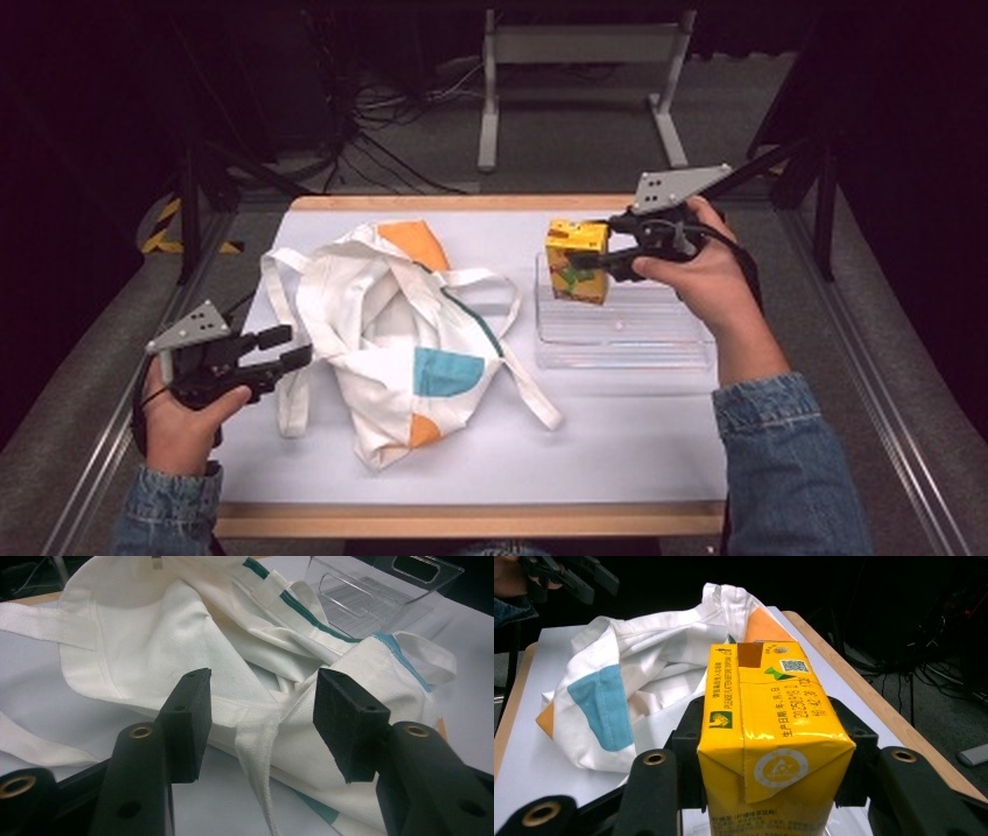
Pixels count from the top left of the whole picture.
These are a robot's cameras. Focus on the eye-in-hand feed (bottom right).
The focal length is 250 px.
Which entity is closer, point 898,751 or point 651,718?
point 898,751

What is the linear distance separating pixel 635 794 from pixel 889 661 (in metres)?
1.784

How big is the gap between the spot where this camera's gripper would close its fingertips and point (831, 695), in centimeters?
34.2

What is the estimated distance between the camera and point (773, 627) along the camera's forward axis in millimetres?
368

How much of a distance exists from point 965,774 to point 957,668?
875mm

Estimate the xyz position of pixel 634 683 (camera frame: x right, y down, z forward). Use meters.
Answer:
(-0.147, -0.017, 0.351)

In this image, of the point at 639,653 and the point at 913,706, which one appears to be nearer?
the point at 639,653

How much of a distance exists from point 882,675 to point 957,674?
0.523 metres

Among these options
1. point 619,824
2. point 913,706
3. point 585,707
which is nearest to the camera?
point 619,824

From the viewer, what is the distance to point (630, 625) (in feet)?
1.230

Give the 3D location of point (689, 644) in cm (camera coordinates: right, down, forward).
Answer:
(-8.0, -8.0, 39.3)

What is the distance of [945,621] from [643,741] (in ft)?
6.357

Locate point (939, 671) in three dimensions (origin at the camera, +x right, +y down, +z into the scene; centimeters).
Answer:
(129.7, -16.3, 163.7)

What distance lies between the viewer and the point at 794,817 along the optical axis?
0.270 ft

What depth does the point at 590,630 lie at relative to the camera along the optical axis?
38.3 cm

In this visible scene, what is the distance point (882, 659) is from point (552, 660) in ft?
5.462

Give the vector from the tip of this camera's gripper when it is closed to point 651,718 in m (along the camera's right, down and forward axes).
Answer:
(-0.115, 0.021, 0.191)

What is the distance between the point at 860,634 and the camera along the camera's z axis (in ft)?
5.025

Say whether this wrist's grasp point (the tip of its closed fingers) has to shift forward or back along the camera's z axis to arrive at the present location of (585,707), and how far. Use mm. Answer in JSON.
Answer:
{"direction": "forward", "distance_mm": 162}

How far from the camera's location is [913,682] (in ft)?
4.993

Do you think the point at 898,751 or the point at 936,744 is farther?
the point at 936,744

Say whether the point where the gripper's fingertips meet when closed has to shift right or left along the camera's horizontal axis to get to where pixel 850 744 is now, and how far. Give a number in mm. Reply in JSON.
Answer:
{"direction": "right", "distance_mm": 20}

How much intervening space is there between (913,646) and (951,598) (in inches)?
13.23

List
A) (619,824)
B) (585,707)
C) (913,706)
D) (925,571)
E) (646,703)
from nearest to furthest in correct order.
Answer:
(619,824) → (585,707) → (646,703) → (925,571) → (913,706)

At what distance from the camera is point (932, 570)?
1.194 metres

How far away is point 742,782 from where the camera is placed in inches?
2.78

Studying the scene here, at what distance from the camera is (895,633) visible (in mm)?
1438
